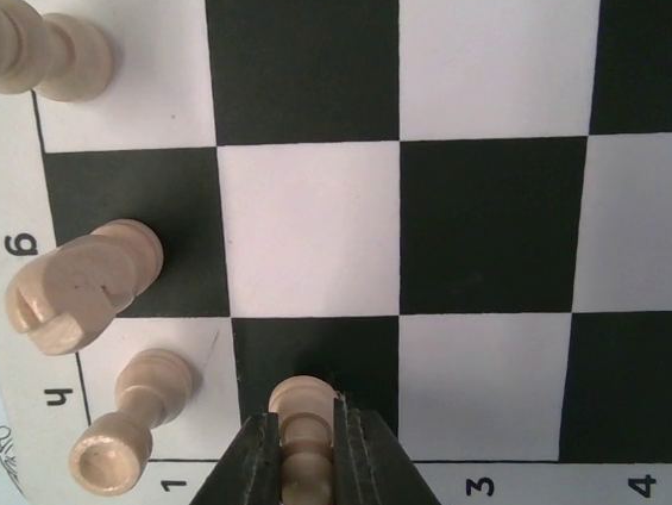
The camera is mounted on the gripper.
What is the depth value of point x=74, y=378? 11.6 cm.
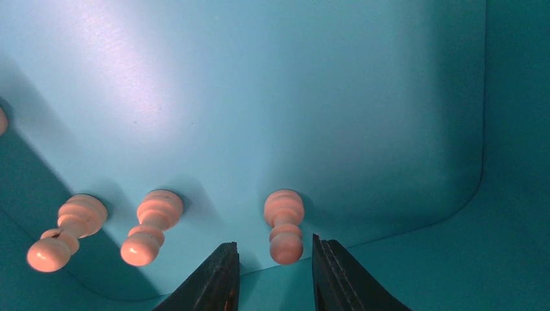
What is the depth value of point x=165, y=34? 8.1 cm.
